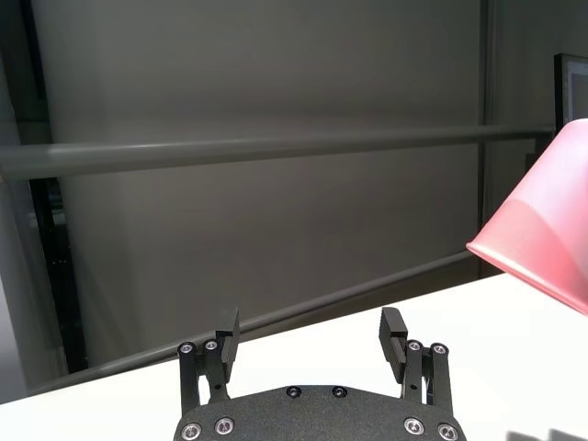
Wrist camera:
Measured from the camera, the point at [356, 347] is 391 mm away.
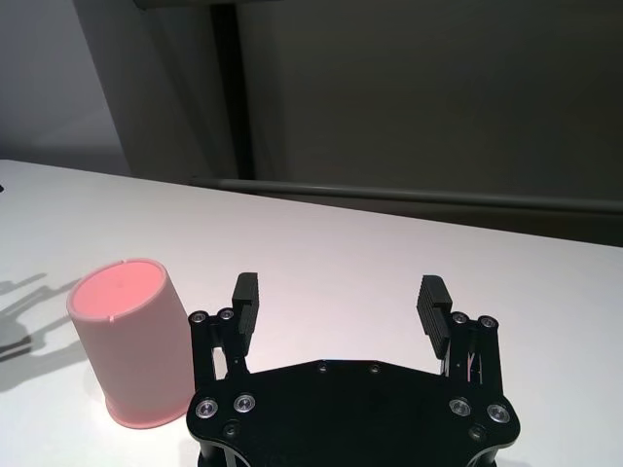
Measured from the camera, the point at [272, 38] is 798 mm away.
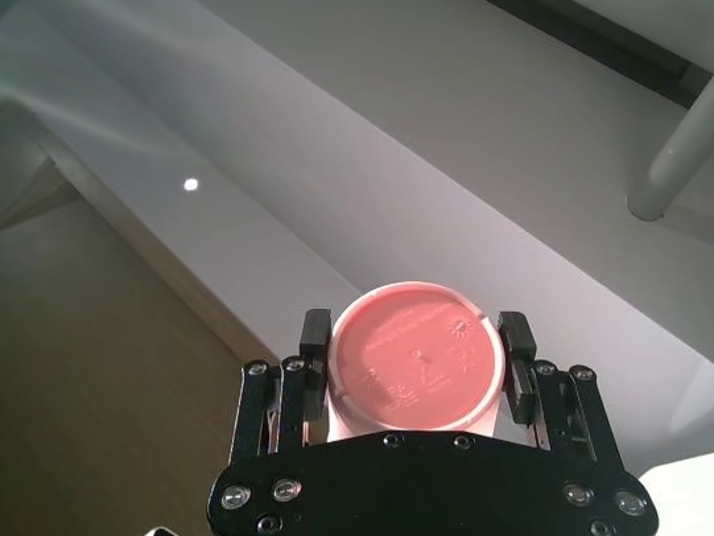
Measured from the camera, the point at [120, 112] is 1560 mm away.
